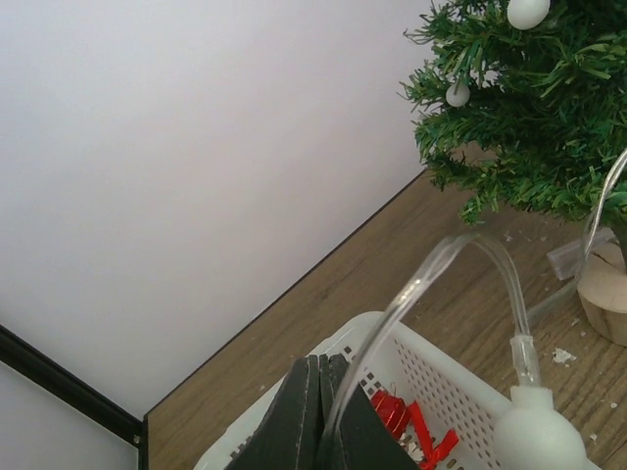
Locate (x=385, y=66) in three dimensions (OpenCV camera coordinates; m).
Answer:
(0.133, -0.337, 0.746)

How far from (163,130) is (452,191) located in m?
0.51

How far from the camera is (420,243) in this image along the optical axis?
0.63 m

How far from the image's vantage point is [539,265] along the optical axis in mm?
464

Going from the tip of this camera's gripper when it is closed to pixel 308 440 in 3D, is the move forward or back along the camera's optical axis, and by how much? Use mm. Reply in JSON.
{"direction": "back", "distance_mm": 37}

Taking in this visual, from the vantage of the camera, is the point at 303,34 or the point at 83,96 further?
the point at 303,34

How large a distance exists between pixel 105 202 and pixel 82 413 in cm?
37.1

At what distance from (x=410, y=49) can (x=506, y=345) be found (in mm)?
602

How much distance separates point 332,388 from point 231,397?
23.26 inches

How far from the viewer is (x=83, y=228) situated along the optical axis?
0.61 m

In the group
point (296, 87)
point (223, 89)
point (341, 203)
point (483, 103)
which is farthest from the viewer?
point (341, 203)

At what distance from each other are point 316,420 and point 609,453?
1.150 ft

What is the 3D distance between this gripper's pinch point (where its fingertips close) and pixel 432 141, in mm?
233

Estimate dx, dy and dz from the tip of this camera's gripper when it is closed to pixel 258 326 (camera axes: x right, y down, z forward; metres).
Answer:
(-0.111, 0.129, 0.618)

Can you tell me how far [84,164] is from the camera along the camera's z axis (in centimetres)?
58.7

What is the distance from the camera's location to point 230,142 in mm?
667

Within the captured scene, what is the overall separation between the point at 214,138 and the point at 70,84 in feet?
0.71

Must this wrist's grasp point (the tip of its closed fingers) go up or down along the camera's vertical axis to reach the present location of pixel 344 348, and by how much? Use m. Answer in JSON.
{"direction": "down", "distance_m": 0.082}

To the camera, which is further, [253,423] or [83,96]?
[83,96]

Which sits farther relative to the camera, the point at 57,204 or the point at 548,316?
the point at 57,204

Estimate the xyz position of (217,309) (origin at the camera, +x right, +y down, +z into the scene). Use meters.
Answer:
(-0.193, 0.138, 0.738)

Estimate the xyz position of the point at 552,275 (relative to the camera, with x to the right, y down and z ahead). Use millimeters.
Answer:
(274, 44, 445)

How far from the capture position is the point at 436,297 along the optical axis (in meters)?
0.52

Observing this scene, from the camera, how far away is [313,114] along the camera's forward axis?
0.71 meters

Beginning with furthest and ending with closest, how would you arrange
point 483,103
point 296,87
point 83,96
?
point 296,87, point 83,96, point 483,103

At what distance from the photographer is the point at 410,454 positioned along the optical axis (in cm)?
36.8

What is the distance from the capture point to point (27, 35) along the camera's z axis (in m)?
0.52
